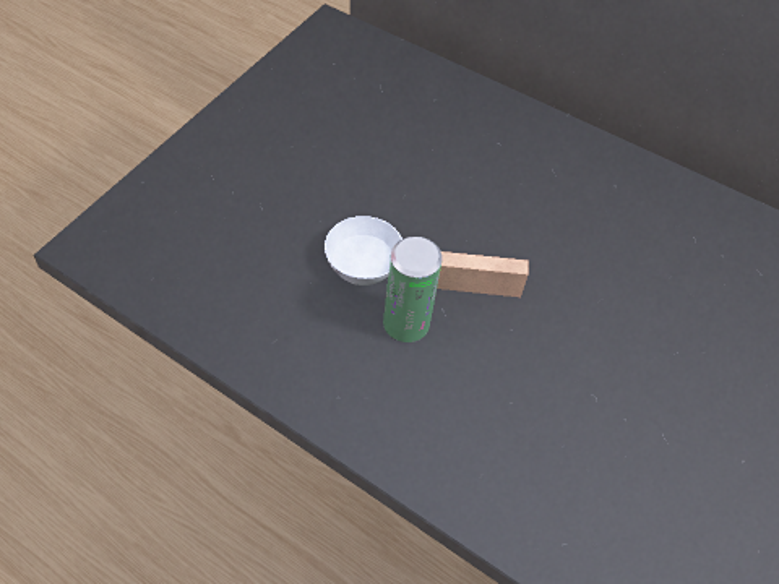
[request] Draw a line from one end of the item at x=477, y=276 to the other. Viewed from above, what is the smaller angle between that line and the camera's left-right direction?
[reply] 5°.
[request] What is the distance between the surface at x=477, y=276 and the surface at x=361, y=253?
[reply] 6 inches.
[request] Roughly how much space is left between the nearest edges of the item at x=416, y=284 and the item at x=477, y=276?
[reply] 1 inch.
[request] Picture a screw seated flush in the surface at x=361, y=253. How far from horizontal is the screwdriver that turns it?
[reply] 90°.
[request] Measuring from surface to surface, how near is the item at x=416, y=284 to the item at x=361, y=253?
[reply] 1 inch.
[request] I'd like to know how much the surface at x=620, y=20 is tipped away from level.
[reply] 90°.
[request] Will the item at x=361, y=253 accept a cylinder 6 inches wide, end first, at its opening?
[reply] No.
